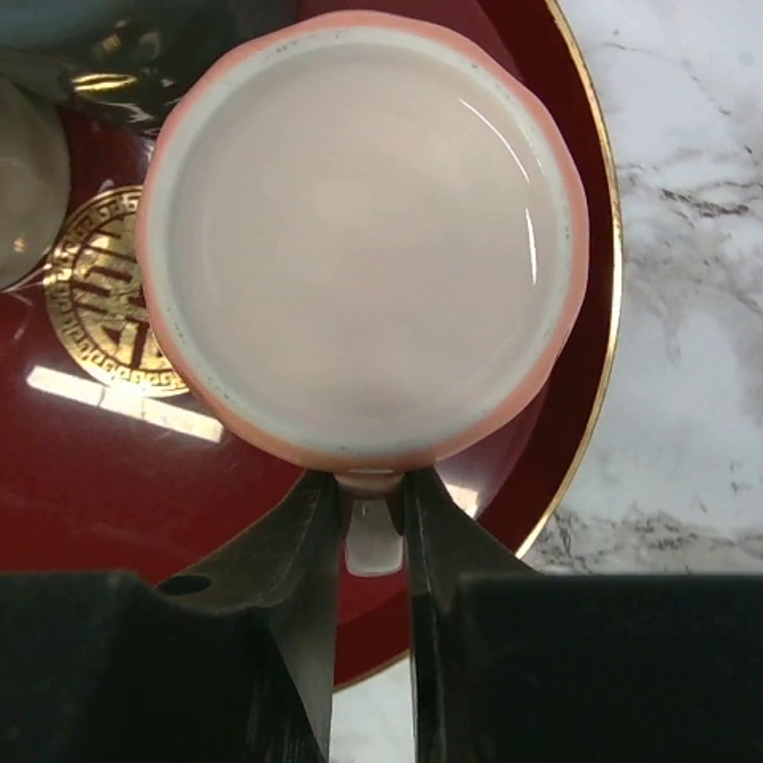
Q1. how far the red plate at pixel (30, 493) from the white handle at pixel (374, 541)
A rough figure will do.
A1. 160 millimeters

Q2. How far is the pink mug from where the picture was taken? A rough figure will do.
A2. 104 millimeters

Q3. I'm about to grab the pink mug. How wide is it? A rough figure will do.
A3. 77 millimeters

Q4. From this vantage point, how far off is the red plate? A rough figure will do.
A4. 226 millimeters

